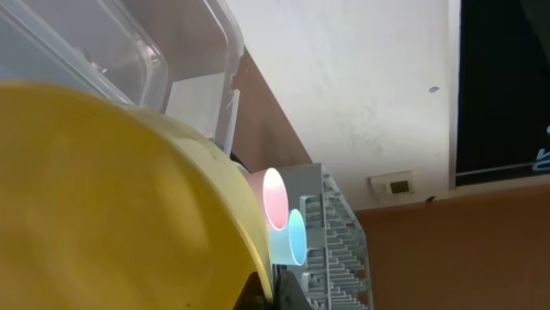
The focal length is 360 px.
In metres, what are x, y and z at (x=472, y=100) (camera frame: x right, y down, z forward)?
(0.453, -0.124, 0.815)

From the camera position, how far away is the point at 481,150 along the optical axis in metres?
0.973

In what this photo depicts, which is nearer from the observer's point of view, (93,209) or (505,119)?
(93,209)

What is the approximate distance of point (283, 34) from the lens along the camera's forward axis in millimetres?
674

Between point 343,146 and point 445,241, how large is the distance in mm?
520

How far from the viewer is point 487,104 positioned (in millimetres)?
823

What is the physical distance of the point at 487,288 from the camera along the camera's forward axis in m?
1.051

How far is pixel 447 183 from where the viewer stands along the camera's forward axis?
3.674 feet

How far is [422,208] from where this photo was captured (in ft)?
4.067

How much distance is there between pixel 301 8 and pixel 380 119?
1.192ft

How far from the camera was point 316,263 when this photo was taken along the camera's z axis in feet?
1.987

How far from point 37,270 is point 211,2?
0.293 meters

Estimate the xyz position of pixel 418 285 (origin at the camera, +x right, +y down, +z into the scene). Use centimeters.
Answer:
(45.6, 41.3, 111.5)

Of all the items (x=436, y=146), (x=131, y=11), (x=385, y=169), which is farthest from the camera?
(x=385, y=169)

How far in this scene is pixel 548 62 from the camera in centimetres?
71.5

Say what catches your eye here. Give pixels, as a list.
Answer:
- bowl (66, 229)

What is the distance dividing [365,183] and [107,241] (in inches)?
41.71

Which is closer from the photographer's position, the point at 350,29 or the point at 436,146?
the point at 350,29
